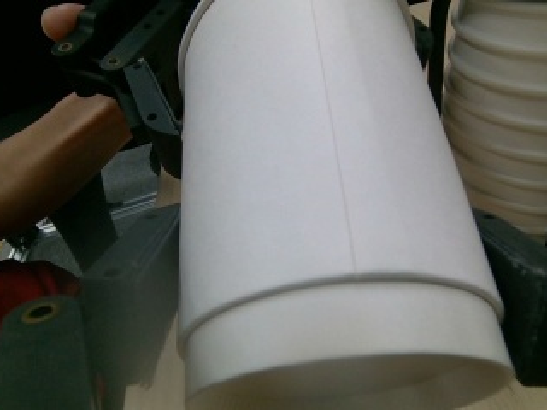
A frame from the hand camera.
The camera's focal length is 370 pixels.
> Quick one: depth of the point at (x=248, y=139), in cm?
6.7 centimeters.
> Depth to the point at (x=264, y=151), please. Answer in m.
0.064 meters.
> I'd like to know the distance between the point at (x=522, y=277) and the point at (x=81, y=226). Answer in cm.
It comes to 46.6 centimeters.
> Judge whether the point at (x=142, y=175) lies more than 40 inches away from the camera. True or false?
true
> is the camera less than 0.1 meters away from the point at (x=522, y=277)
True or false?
true
